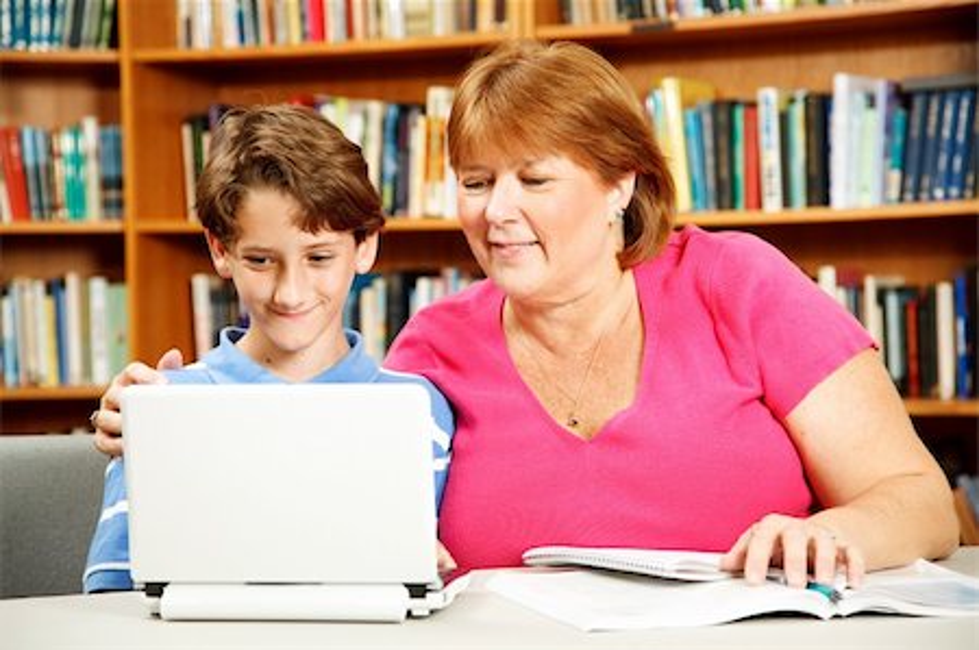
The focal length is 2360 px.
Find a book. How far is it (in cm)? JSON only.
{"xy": [631, 561], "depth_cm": 218.3}
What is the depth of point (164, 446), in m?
2.063
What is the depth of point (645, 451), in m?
2.548
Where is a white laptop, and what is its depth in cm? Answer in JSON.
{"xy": [283, 498], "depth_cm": 206.2}
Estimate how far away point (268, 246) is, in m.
2.566
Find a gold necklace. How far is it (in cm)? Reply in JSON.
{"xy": [584, 379], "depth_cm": 262.4}
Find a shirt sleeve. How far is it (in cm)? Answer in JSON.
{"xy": [779, 322], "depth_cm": 254.5}
